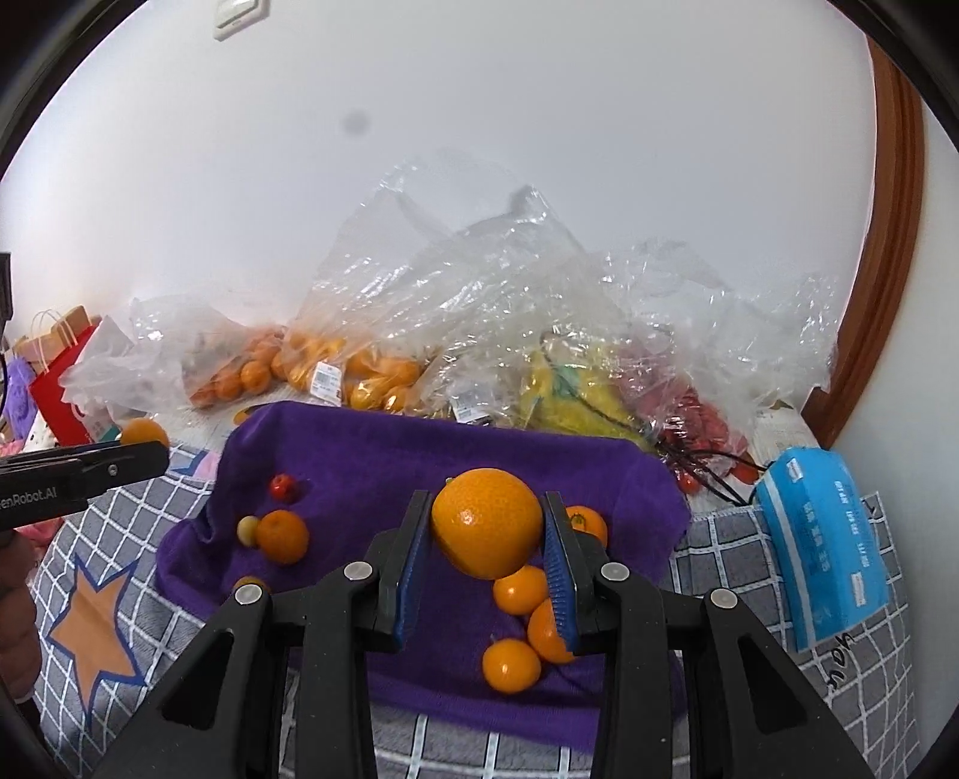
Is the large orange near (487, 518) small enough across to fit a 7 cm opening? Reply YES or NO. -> YES
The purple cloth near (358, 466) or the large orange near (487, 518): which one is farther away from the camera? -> The purple cloth
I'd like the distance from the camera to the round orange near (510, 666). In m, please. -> 0.165 m
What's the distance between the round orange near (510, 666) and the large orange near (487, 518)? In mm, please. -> 128 mm
